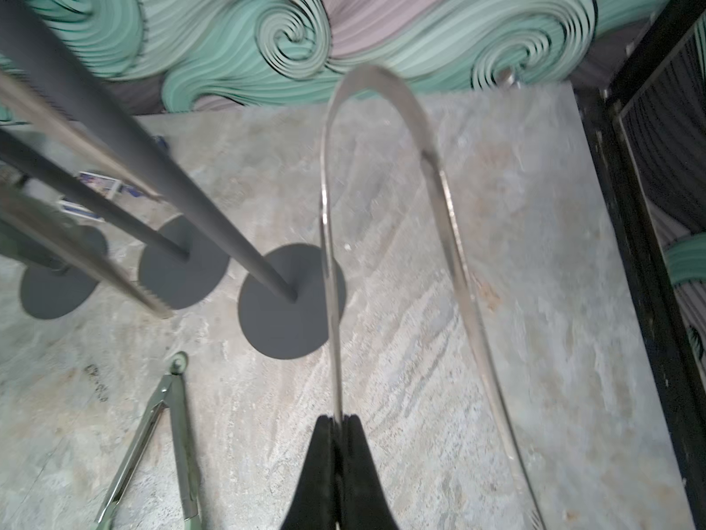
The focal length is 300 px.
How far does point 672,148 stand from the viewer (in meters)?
0.367

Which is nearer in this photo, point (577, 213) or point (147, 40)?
point (577, 213)

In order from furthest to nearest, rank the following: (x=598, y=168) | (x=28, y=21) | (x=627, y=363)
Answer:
(x=598, y=168) → (x=627, y=363) → (x=28, y=21)

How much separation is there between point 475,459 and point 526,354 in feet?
0.376

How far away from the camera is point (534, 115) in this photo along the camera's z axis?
0.451 meters

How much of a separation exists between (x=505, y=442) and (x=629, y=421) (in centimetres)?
12.1

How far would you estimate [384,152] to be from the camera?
447mm

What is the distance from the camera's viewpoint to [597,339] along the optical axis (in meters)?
0.337

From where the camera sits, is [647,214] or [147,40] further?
[147,40]

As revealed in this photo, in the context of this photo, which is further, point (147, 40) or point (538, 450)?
point (147, 40)

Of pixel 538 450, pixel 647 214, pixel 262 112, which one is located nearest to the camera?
pixel 538 450

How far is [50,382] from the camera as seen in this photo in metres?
0.357

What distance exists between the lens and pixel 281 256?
399 millimetres

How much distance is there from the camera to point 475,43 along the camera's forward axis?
42.5cm

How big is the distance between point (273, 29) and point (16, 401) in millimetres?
578

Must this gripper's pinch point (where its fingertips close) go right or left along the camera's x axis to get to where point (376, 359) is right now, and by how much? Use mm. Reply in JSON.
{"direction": "right", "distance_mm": 31}

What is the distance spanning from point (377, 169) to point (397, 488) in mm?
363

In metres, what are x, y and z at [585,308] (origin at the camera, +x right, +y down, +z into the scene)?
(0.257, 0.045, 0.349)

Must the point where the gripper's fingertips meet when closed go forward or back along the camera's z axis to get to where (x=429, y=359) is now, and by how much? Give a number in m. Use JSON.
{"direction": "forward", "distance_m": 0.245}

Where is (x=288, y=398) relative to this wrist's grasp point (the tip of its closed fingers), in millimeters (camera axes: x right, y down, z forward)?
(-68, 92, 240)

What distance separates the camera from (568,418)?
312 millimetres

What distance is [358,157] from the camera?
44.6cm

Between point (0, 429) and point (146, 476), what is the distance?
20.9 centimetres

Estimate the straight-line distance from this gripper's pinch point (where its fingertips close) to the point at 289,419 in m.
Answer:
0.265

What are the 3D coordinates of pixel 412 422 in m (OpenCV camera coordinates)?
(0.062, 0.155, 0.319)

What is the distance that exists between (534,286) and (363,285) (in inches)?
7.78

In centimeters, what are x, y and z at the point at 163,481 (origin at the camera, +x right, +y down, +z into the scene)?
(-20.8, 22.0, 31.2)
